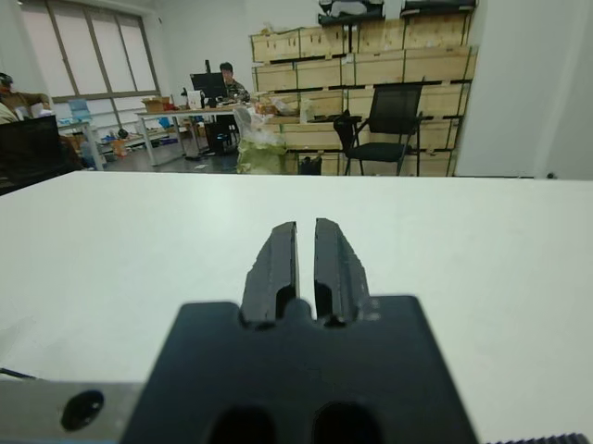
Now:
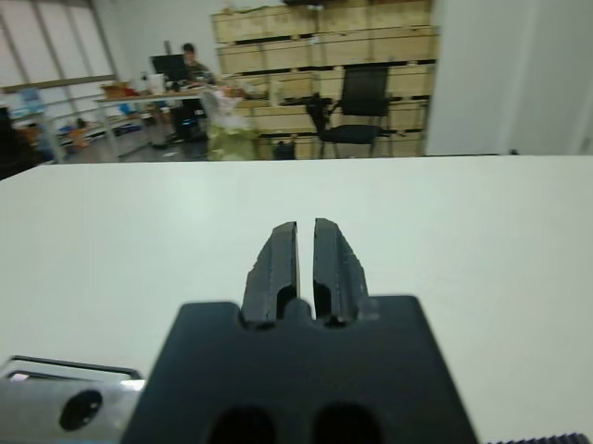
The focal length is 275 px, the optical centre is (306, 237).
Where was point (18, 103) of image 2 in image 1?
[67, 112]
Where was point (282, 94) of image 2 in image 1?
[312, 112]
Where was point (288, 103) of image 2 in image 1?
[317, 120]
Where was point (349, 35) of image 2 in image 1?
[383, 55]
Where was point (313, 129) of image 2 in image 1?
[340, 146]
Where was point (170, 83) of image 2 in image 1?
[207, 99]
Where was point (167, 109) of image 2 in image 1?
[202, 124]
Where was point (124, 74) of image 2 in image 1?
[166, 90]
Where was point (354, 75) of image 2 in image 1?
[384, 94]
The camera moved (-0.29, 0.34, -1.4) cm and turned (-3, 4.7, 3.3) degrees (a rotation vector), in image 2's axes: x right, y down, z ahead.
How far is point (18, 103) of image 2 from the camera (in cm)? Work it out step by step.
In image 1: (67, 112)
Lens distortion: too large to triangulate
Estimated depth ≈ 333.5 cm
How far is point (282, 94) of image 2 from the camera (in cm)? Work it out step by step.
In image 1: (312, 112)
Lens distortion: small
Corrected for the turn = (312, 112) rotated by (3, -4.7, -3.3) degrees = (281, 94)
Disparity in x = 281 - 282 = -1 px, too small to triangulate
Estimated depth ≈ 286.6 cm
